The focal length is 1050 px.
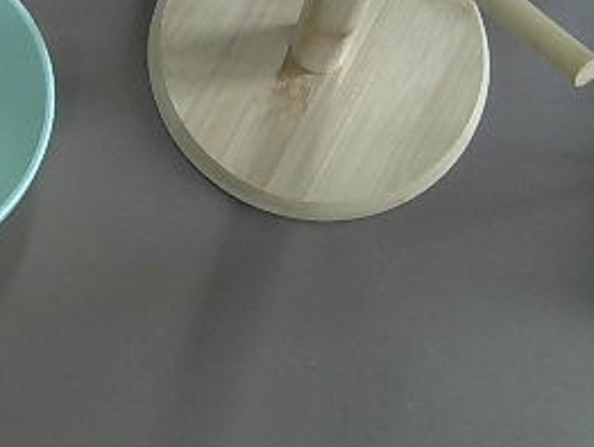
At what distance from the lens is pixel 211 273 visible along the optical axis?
0.438 meters

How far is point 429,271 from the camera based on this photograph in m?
0.452

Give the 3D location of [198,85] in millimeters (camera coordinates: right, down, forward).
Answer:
(-42, -59, 446)

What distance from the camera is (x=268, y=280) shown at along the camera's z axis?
1.448 ft

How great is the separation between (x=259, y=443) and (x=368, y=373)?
0.053 meters

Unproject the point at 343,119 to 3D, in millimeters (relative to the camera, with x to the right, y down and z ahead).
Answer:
(20, -45, 451)

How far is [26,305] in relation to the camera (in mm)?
424

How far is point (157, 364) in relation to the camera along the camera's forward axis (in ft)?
1.399

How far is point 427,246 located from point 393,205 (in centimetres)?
2.3

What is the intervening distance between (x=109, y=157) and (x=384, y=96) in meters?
0.121

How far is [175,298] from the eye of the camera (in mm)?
434

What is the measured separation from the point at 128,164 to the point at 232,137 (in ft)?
0.152

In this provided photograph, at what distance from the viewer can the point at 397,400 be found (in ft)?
1.434

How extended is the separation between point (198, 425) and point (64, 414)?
2.11 inches

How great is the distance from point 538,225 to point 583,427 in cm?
8.5

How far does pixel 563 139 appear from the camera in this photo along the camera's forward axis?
1.563 feet

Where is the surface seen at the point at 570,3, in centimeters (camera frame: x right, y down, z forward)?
(12.4, -10.1, 49.4)

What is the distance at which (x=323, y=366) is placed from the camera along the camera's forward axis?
1.430 feet
